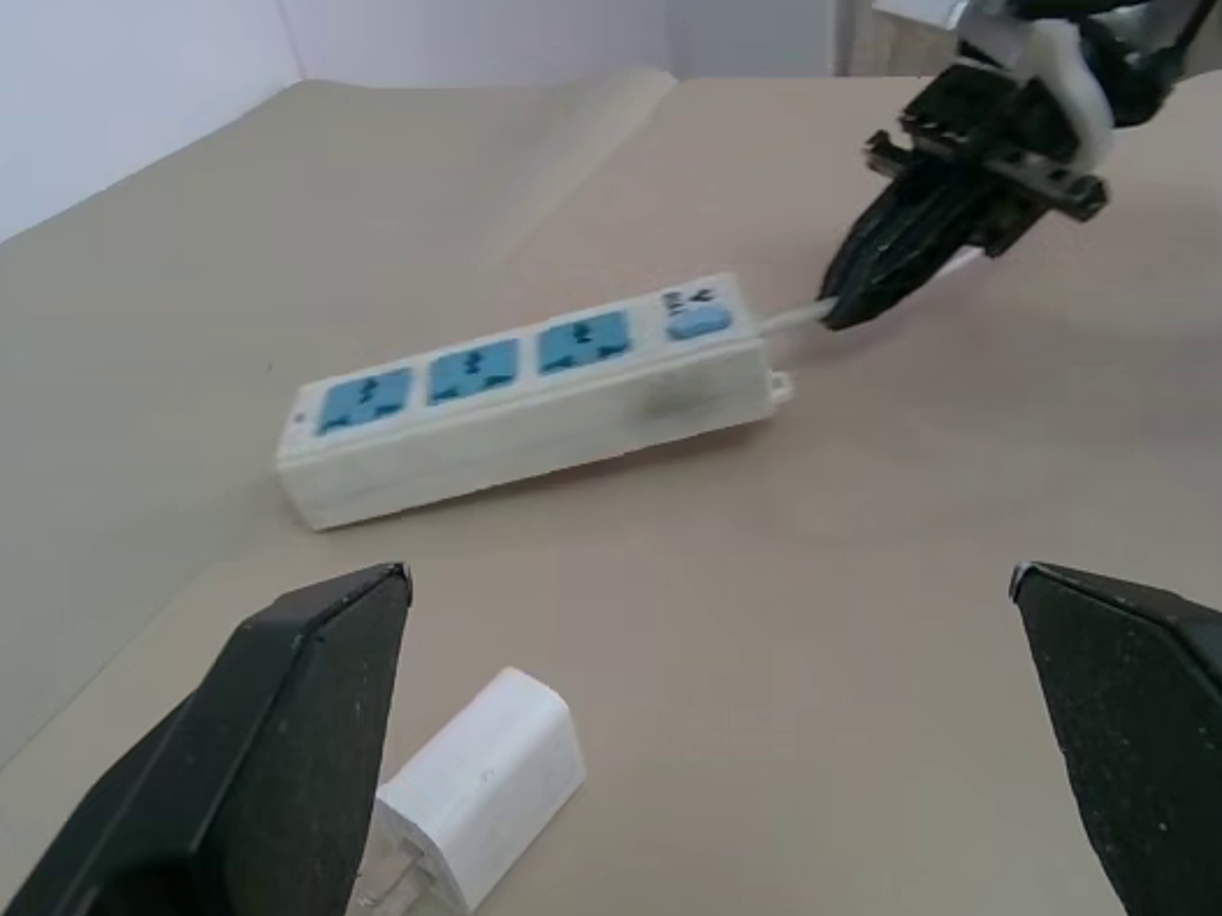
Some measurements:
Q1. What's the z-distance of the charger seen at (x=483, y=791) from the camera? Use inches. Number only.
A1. 8.1

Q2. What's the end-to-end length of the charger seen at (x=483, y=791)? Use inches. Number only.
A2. 2.7

